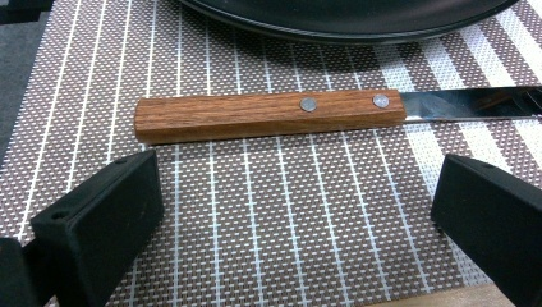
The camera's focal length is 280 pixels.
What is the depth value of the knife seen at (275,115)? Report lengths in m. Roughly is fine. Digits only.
0.10
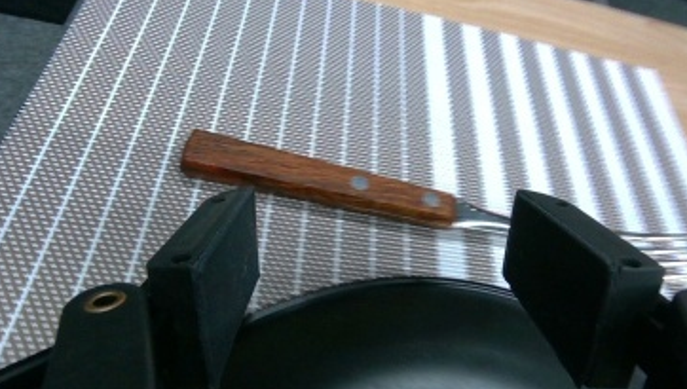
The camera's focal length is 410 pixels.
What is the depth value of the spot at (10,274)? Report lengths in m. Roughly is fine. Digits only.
0.12
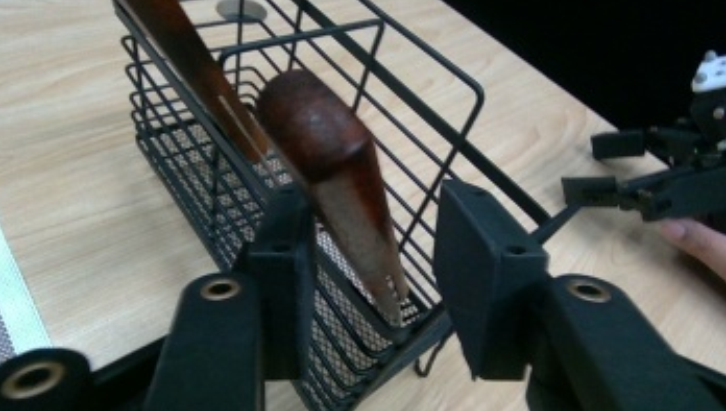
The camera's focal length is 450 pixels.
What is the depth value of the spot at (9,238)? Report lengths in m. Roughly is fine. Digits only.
0.24
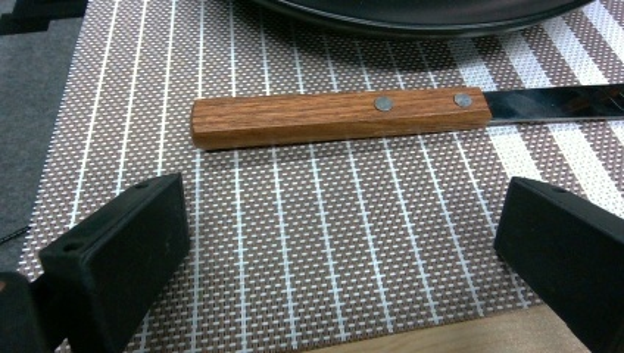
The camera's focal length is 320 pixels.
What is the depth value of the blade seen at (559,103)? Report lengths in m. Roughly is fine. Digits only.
0.12
